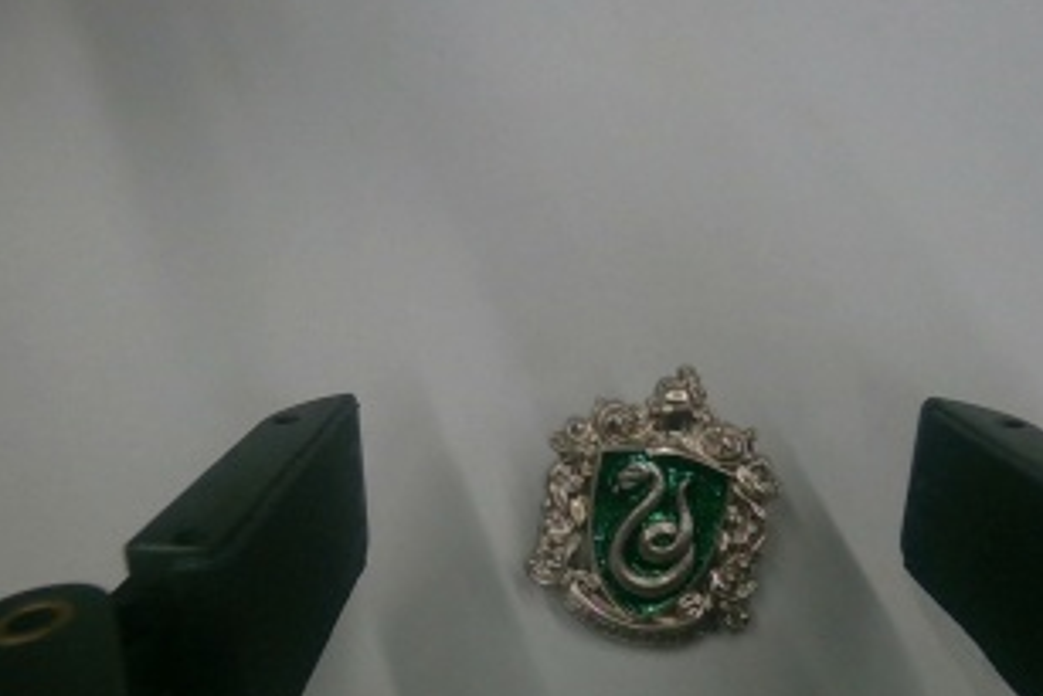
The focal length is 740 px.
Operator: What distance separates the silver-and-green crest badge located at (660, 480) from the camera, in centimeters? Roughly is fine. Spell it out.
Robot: eleven centimetres
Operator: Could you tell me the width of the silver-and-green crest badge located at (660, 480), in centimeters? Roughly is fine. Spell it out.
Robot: three centimetres
